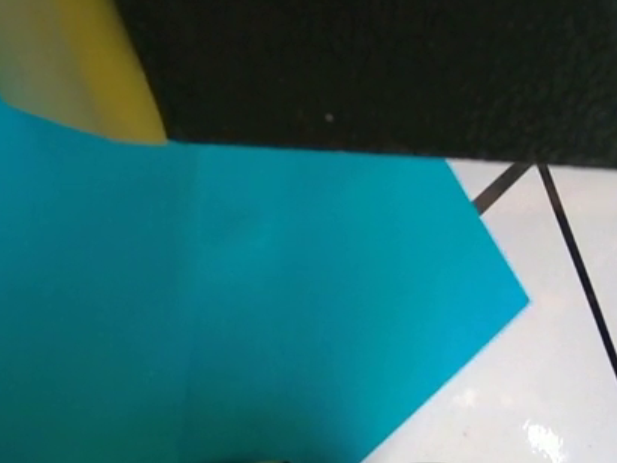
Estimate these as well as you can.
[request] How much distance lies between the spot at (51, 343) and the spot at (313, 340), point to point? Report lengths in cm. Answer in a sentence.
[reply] The spot at (51, 343) and the spot at (313, 340) sit about 4.1 cm from each other.
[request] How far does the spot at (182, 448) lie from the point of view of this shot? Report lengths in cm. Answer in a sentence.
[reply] The spot at (182, 448) lies at roughly 8.7 cm from the camera.
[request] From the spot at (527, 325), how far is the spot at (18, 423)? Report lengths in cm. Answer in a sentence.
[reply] From the spot at (527, 325) to the spot at (18, 423) it is 10.7 cm.
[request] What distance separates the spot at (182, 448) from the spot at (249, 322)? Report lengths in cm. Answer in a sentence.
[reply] The spot at (182, 448) and the spot at (249, 322) sit about 2.1 cm from each other.
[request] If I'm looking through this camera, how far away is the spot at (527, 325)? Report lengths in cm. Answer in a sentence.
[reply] From where the picture was taken, the spot at (527, 325) is about 13.6 cm away.
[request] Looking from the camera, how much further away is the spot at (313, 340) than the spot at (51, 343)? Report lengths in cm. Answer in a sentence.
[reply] Seen from the camera, the spot at (313, 340) lies further off than the spot at (51, 343) by about 2.3 cm.
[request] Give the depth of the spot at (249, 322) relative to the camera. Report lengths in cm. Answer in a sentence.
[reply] Seen from the camera, the spot at (249, 322) lies at a depth of 9.4 cm.
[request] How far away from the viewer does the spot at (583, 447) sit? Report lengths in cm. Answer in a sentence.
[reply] In camera coordinates, the spot at (583, 447) has a depth of 14.7 cm.
